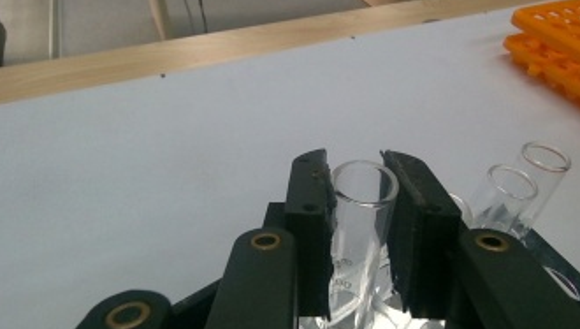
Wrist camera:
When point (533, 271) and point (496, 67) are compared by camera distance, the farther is point (496, 67).
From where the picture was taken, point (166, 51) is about forty-two centimetres away.
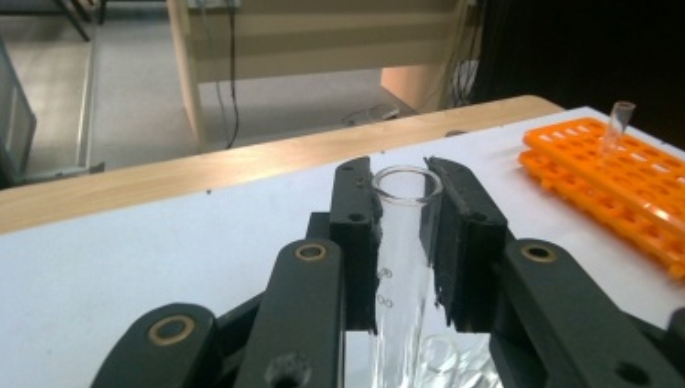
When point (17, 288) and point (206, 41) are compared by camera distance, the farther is point (206, 41).
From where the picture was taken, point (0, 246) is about thirty-two centimetres away.
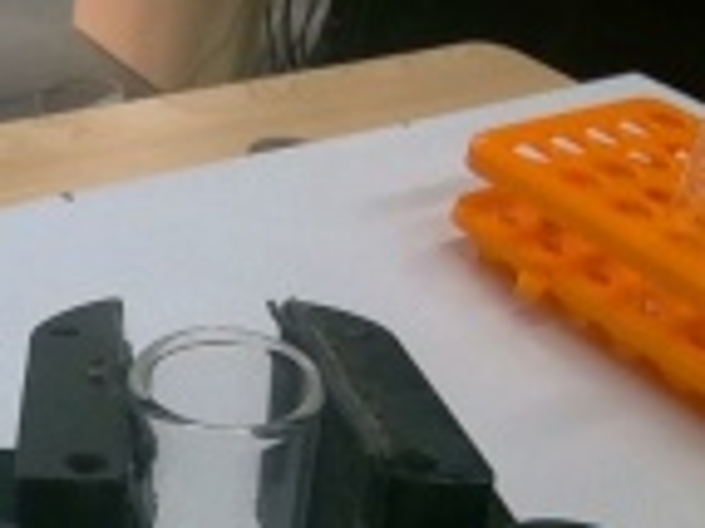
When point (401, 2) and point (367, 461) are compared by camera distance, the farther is point (401, 2).
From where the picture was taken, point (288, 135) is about fifty-seven centimetres away.
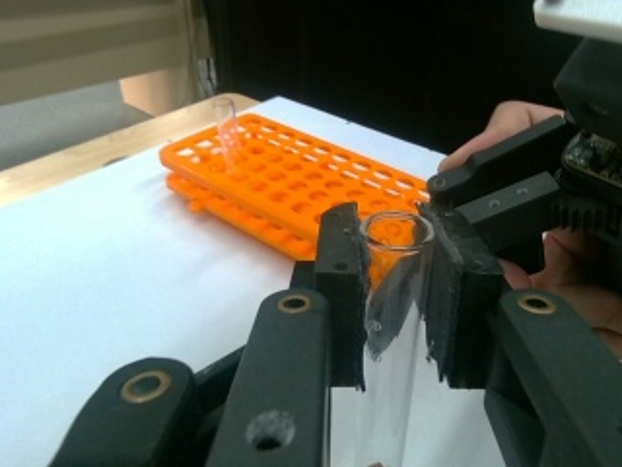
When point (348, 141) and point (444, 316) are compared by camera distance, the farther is point (348, 141).
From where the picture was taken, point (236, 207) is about thirty-seven centimetres away.
